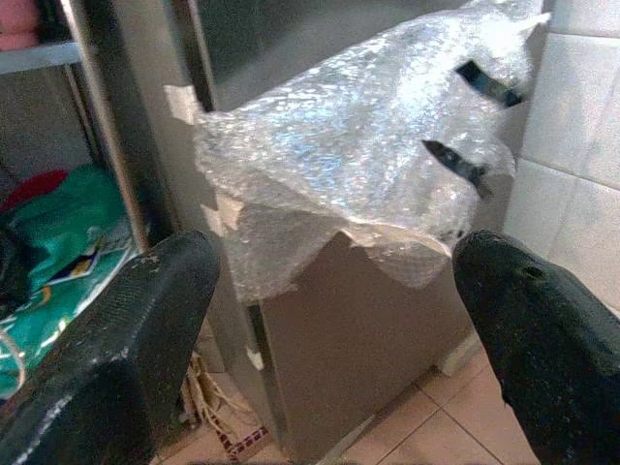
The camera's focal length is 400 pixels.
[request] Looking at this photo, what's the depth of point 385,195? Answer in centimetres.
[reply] Around 33.7 centimetres
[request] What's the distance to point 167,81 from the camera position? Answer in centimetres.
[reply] Around 40.2 centimetres
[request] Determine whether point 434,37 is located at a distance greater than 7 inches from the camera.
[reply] Yes
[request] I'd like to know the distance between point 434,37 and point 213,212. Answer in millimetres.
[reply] Around 291 millimetres
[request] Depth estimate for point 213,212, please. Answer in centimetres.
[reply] Around 46.4 centimetres
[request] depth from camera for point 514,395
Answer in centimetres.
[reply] Around 7.5 centimetres
